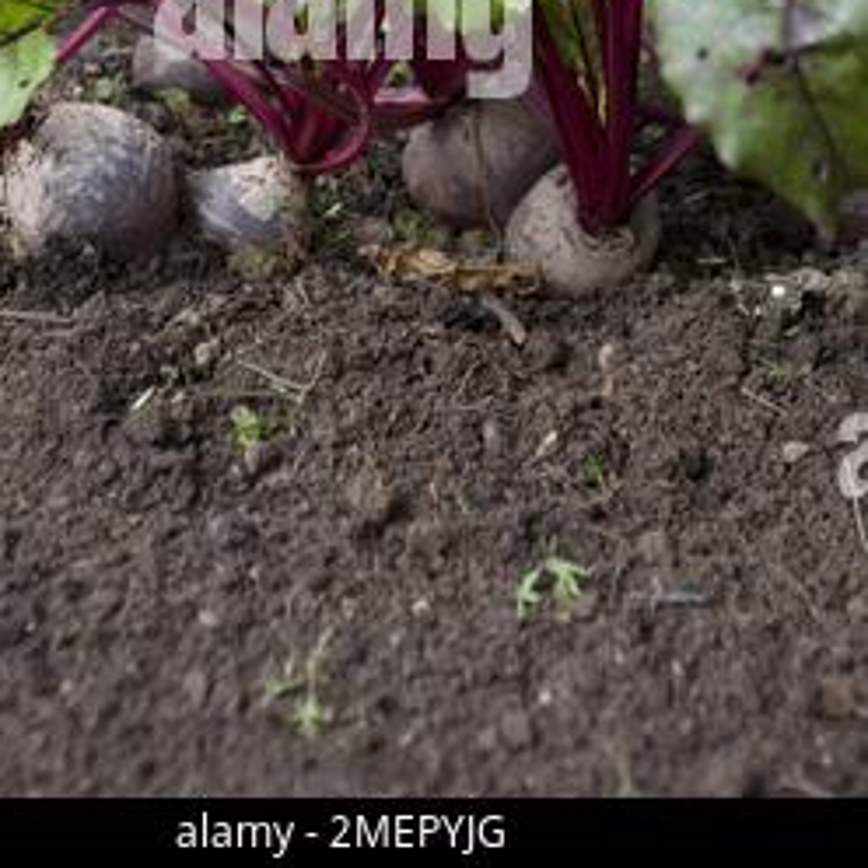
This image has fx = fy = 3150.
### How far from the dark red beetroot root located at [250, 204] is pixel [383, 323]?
0.09 m.

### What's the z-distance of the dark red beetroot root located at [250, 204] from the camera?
1.40 m.

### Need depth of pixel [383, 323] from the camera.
1.35 m.

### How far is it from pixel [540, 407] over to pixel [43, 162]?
0.25 m.

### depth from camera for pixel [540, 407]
1.30 m.

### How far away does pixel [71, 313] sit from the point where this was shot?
1.36 m.

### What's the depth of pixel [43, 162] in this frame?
1.38 m.

